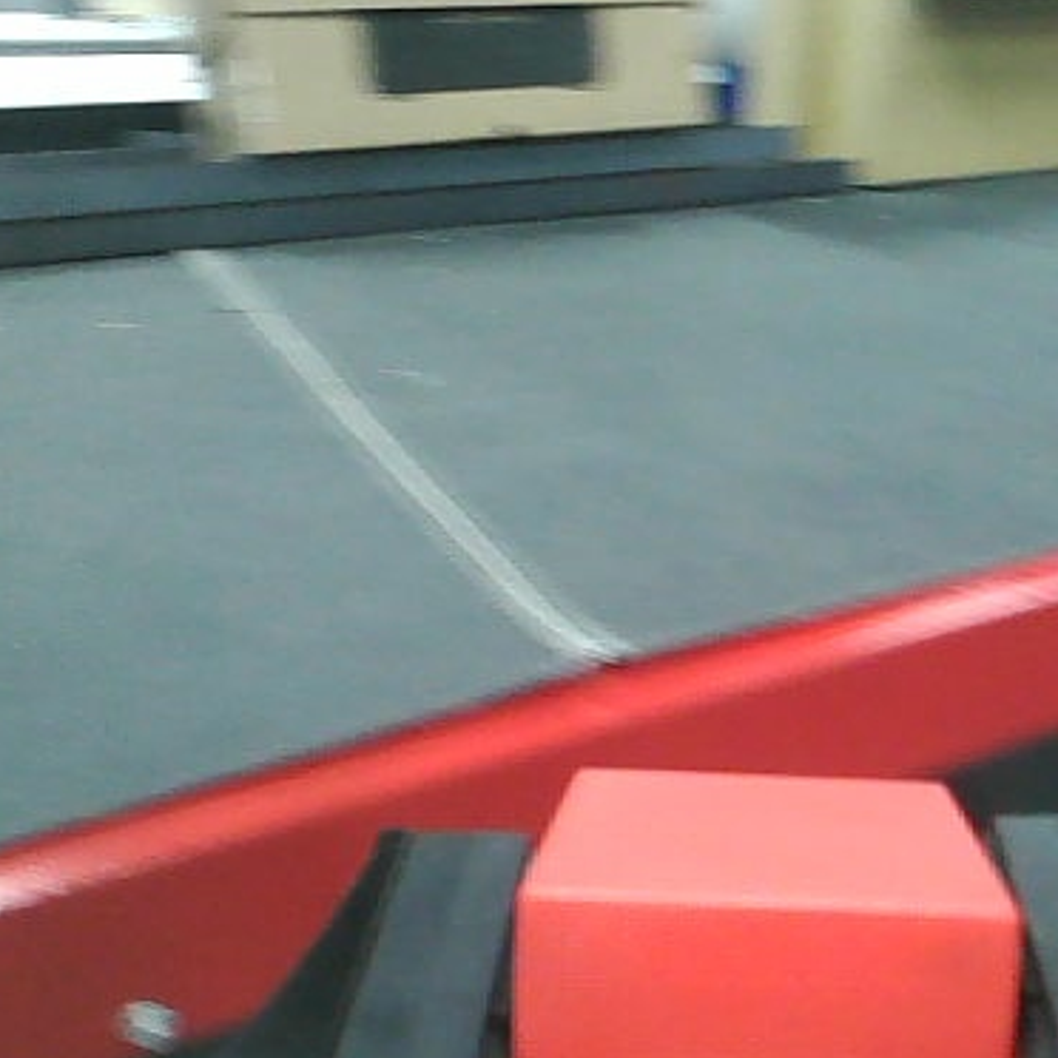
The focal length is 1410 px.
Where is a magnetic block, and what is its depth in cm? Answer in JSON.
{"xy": [769, 1013], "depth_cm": 9.5}
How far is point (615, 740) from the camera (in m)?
0.647
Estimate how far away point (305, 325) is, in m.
1.193
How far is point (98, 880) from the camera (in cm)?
54.2
